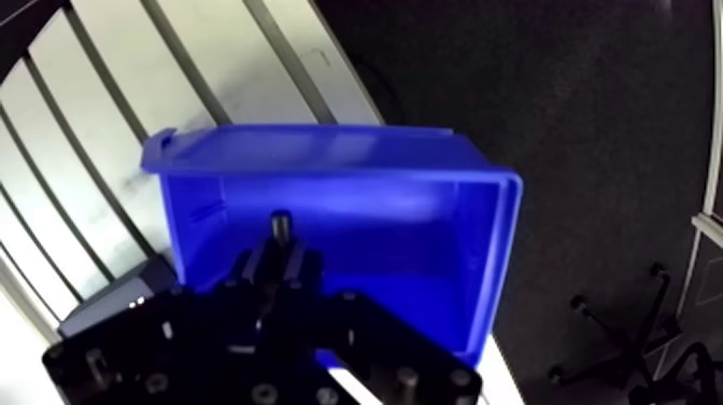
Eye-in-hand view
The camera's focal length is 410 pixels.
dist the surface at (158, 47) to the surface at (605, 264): 156.6 centimetres
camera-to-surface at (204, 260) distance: 22.8 centimetres
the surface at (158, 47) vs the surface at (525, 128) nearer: the surface at (158, 47)
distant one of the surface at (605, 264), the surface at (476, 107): the surface at (605, 264)
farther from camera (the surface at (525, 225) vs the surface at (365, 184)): the surface at (525, 225)
